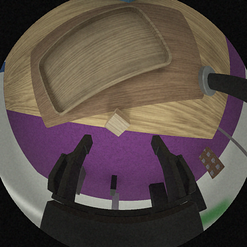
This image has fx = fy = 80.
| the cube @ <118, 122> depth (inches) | 6 |
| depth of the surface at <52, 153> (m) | 1.31 |
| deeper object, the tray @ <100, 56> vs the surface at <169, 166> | tray @ <100, 56> |
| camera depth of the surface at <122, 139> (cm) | 106 |
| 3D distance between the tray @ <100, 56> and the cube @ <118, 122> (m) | 0.14 |
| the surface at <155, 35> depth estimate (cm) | 9 |
